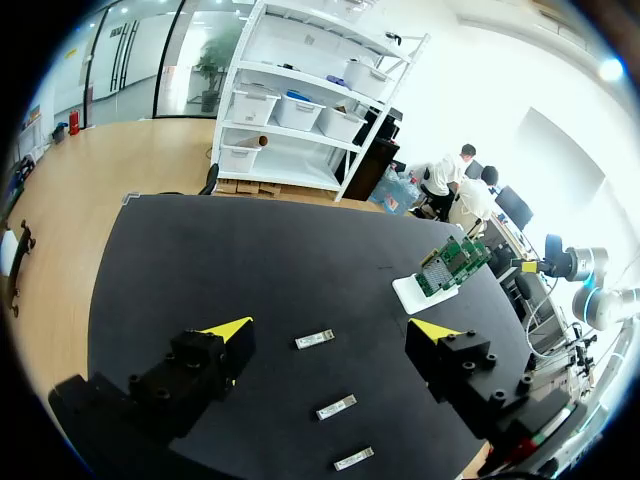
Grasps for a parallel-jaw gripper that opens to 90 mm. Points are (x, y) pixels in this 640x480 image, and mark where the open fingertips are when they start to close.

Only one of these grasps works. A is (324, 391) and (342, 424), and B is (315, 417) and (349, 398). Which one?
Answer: A

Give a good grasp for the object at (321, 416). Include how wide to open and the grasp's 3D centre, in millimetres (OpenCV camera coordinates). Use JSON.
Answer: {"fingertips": [[330, 395], [342, 416]], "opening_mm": 35, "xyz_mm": [9, 208, 212]}

